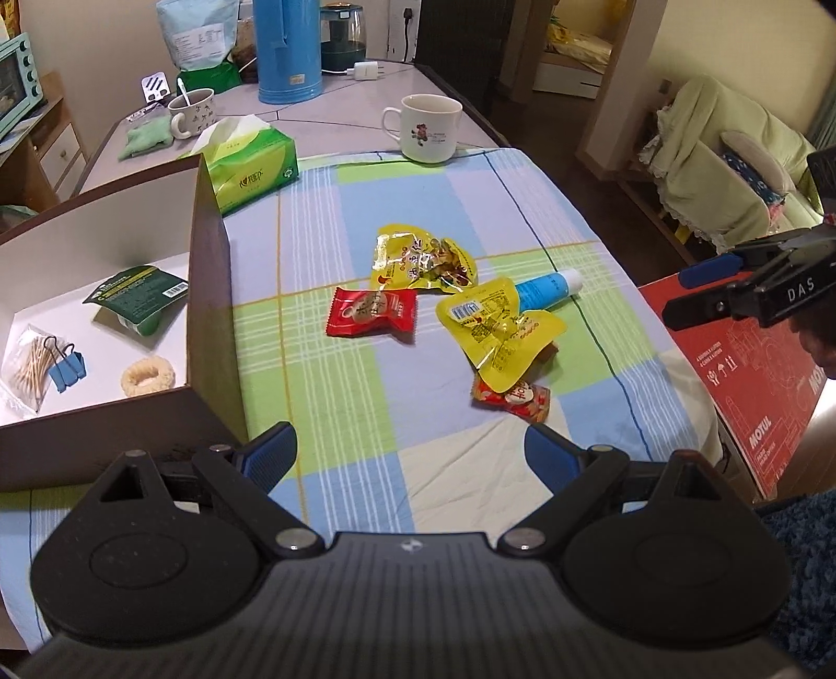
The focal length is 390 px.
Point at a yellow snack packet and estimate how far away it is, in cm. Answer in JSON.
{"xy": [500, 340], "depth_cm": 32.8}
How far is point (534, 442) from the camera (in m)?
0.125
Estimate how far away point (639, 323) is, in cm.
39.2
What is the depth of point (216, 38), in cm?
57.2
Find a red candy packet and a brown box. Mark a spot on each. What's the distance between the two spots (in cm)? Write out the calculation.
Red candy packet: pixel (358, 312), depth ≈ 34.5 cm
Brown box: pixel (158, 215), depth ≈ 32.9 cm
Offset across the image ≈ 23.9 cm
Depth offset = 34.5 − 32.9 = 1.6 cm
Total distance = √(offset across the image² + depth offset²) = √(23.9² + 1.6²) = 24.0 cm
